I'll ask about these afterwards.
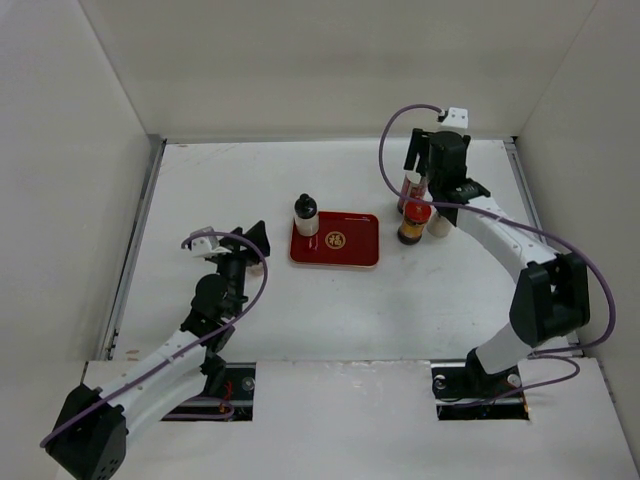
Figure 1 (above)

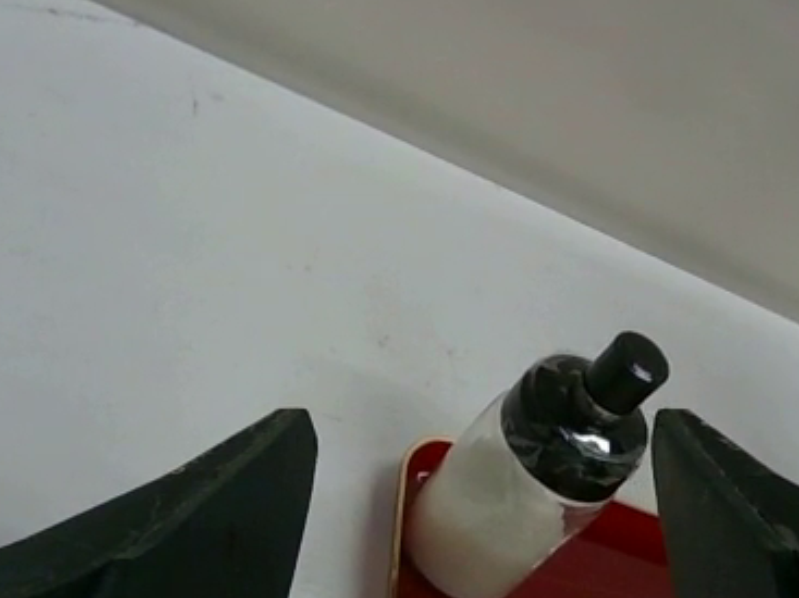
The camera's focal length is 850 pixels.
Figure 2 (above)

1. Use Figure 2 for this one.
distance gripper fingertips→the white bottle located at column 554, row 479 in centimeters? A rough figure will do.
around 18 cm
